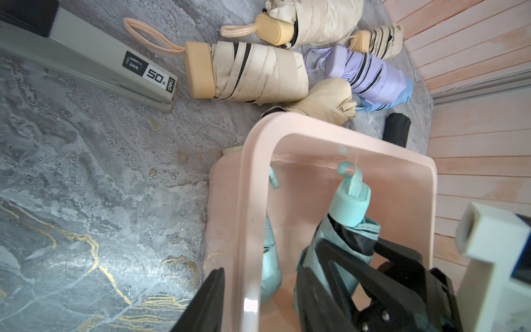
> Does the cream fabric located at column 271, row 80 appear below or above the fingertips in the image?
above
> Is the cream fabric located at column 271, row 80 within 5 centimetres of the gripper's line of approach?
no
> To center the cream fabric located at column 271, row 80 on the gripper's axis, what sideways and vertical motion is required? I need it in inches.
0.6 inches to the right, 3.0 inches up
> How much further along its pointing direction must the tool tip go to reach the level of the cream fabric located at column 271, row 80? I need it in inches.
around 7.4 inches
